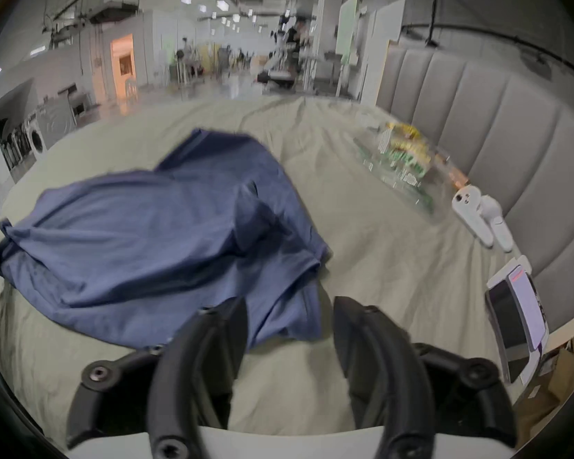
**Question:** Say the depth of the spot at (325, 161). Measure in cm.
**Answer:** The spot at (325, 161) sits about 36.1 centimetres away.

**Question:** Say the depth of the spot at (209, 55). Measure in cm.
**Answer:** The spot at (209, 55) sits about 405.2 centimetres away.

**Question:** Say the depth of the spot at (163, 80). Measure in cm.
**Answer:** The spot at (163, 80) sits about 407.2 centimetres away.

**Question:** Say the depth of the spot at (170, 187). Measure in cm.
**Answer:** The spot at (170, 187) sits about 28.3 centimetres away.

**Question:** Say the depth of the spot at (335, 84). Measure in cm.
**Answer:** The spot at (335, 84) sits about 375.3 centimetres away.

**Question:** Say the depth of the spot at (427, 202). Measure in cm.
**Answer:** The spot at (427, 202) sits about 29.0 centimetres away.

